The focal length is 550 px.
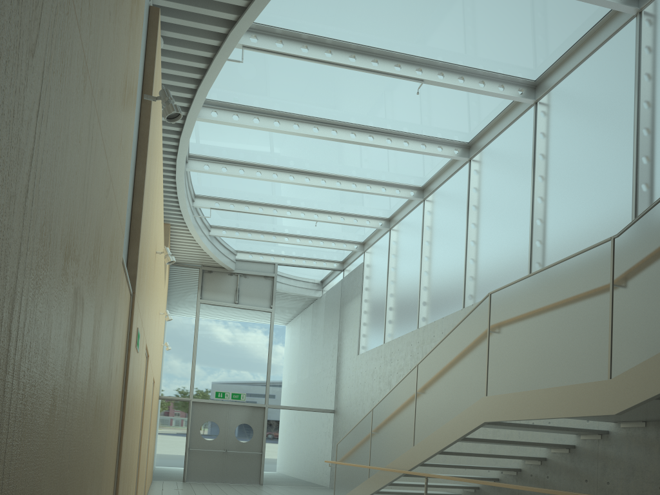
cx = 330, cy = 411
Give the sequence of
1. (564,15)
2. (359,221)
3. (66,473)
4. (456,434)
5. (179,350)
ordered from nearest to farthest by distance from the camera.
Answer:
1. (66,473)
2. (456,434)
3. (564,15)
4. (359,221)
5. (179,350)

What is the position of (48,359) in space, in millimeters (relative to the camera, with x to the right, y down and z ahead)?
(-664, -121, 1290)

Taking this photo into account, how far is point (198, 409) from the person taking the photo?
47.0 ft

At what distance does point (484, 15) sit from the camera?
6155 mm

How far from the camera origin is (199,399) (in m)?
14.3

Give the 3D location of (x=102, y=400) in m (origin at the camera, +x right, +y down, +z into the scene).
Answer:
(-0.99, -0.05, 2.37)

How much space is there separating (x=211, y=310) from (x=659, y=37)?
11119 mm

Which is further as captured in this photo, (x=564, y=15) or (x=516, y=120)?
(x=516, y=120)

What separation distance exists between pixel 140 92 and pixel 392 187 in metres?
7.58

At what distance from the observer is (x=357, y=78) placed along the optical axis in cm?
729

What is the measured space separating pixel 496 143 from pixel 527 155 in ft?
3.20

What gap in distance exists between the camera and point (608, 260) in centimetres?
385

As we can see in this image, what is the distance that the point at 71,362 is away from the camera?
159 cm

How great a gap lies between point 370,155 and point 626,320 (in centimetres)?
699

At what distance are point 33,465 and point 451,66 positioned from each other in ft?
25.2

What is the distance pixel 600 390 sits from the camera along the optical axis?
12.5ft

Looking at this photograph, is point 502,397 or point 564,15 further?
point 564,15

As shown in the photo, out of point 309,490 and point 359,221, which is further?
point 309,490

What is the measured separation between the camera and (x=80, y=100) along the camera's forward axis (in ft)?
4.66

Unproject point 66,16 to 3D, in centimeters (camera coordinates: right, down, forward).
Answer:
(-58, -86, 120)

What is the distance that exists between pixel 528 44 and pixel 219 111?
13.8ft

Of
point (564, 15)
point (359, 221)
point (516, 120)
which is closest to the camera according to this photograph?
point (564, 15)

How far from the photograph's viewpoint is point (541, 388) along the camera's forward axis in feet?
14.5
